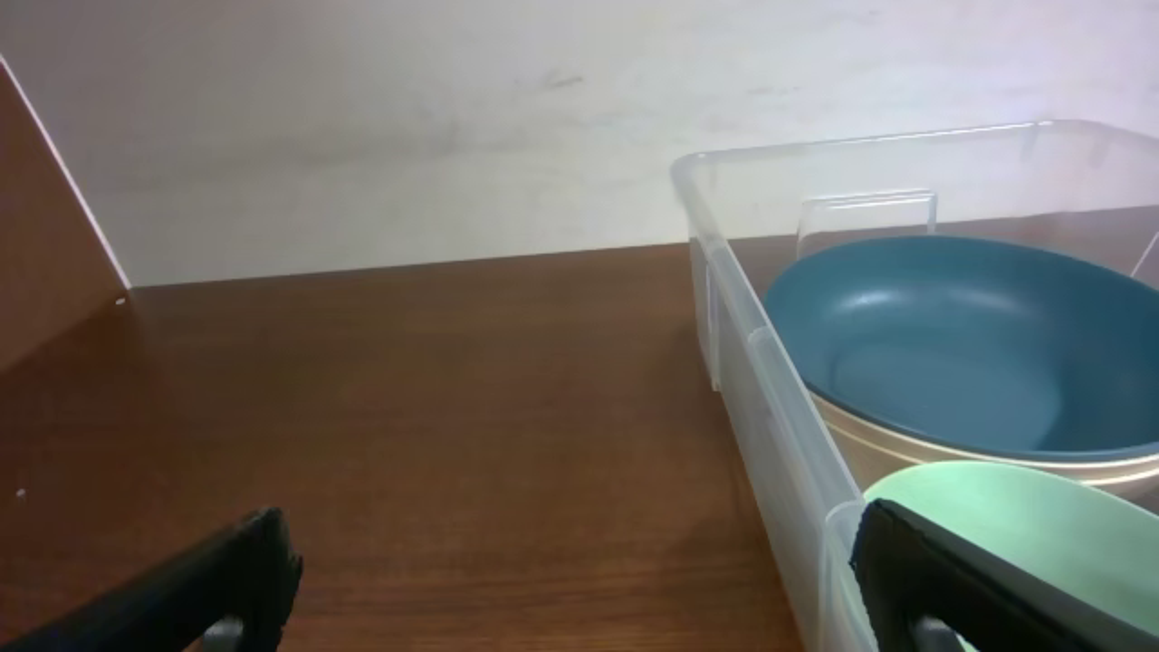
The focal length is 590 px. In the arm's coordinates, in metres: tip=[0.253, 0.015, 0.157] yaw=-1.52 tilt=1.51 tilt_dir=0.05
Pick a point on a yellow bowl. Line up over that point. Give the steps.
Yellow bowl: pixel (879, 451)
Where the gripper would land: below the picture
Gap right in the picture ≈ 0.123 m
Gap up in the picture ≈ 0.132 m
Picture right, in the arm's axes = (cos(yaw), sin(yaw)) = (cos(-1.52), sin(-1.52)) = (0.051, -0.999)
Picture up, in the arm's axes = (-sin(yaw), cos(yaw)) = (0.999, 0.051)
Move = gap right × picture right + gap up × picture up = 0.123 × (0.051, -0.999) + 0.132 × (0.999, 0.051) = (0.138, -0.116) m
New position = tip + move = (0.253, 0.015) + (0.138, -0.116) = (0.391, -0.101) m
Length of the move = √(0.138² + (-0.116)²) = 0.180 m
Already lined up (within 0.02 m)? 0.180 ≥ 0.02, so no
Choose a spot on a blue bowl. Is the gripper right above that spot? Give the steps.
Blue bowl: pixel (975, 341)
Where the gripper would land: below the picture
Gap right in the picture ≈ 0.234 m
Gap up in the picture ≈ 0.243 m
Picture right, in the arm's axes = (cos(yaw), sin(yaw)) = (cos(-1.52), sin(-1.52)) = (0.051, -0.999)
Picture up, in the arm's axes = (-sin(yaw), cos(yaw)) = (0.999, 0.051)
Move = gap right × picture right + gap up × picture up = 0.234 × (0.051, -0.999) + 0.243 × (0.999, 0.051) = (0.255, -0.221) m
New position = tip + move = (0.253, 0.015) + (0.255, -0.221) = (0.508, -0.206) m
Length of the move = √(0.255² + (-0.221)²) = 0.337 m
Lined up (within 0.02 m)? 0.337 ≥ 0.02, so no
